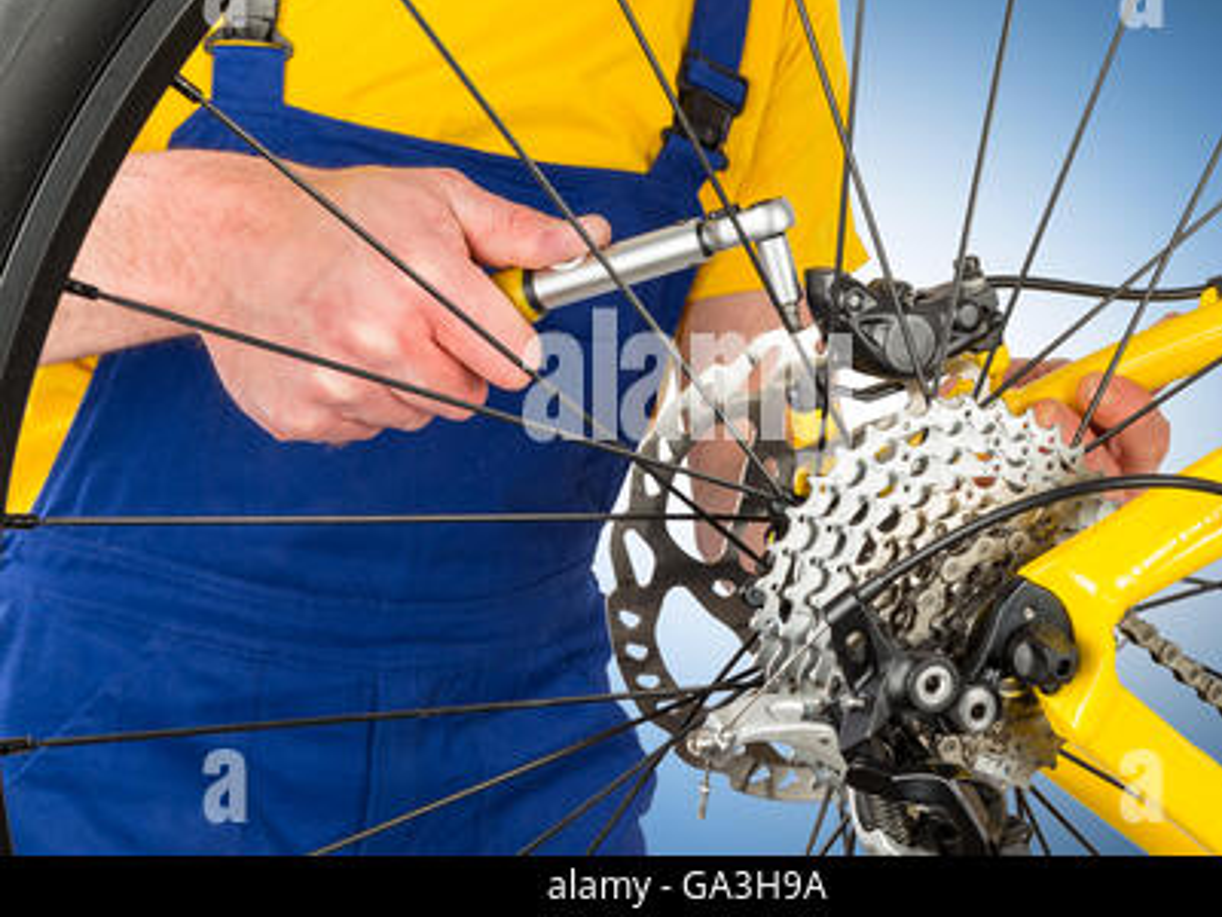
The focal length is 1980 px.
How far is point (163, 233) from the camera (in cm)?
76.1
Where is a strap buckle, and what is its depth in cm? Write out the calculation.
Position in the image: (710, 99)
Opposite edges: (704, 56), (719, 154)
Span in the image = sqrt((719 - 704)^2 + (154 - 56)^2) = 99 px
Real span: about 4.8 cm
Distance from the camera = focal length * real span / span in the image = 1980 * 4.8 / 99 = 96.0 cm
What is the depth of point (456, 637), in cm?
95.3
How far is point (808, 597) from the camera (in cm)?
68.9
